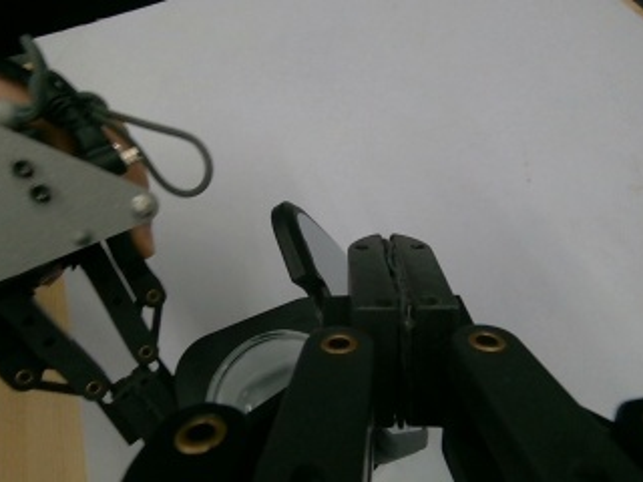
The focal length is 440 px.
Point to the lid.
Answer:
(312, 250)

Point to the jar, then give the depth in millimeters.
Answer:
[256, 366], 184 millimeters

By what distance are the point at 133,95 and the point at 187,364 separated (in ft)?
0.914

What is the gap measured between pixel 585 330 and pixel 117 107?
1.247ft

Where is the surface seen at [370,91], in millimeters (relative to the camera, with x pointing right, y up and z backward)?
(40, 120, -348)

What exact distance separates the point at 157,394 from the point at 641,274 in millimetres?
275

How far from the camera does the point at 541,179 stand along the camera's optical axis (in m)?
0.292

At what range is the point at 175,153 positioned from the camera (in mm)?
340

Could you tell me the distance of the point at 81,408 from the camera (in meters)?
0.261

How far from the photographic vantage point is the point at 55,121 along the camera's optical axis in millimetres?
138

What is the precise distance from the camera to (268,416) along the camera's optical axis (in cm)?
6.5

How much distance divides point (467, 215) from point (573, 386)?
0.391 feet

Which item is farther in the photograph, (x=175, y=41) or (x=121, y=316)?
(x=175, y=41)

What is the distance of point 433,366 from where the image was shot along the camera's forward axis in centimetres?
7.7

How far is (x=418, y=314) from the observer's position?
0.076m

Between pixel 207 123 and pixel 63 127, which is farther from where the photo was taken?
pixel 207 123

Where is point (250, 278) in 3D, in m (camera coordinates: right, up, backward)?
(-0.045, -0.024, -0.286)

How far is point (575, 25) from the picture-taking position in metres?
0.359

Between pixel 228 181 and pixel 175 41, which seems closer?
pixel 228 181
